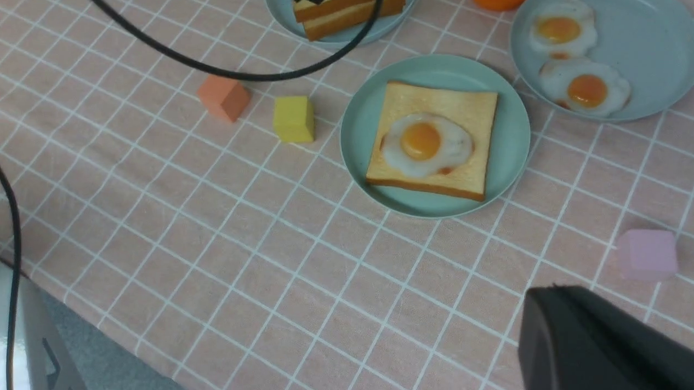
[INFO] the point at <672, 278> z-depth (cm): 42.4
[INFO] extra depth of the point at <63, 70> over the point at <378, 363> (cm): 19.8
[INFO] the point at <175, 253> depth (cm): 50.5
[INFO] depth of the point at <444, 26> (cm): 57.4
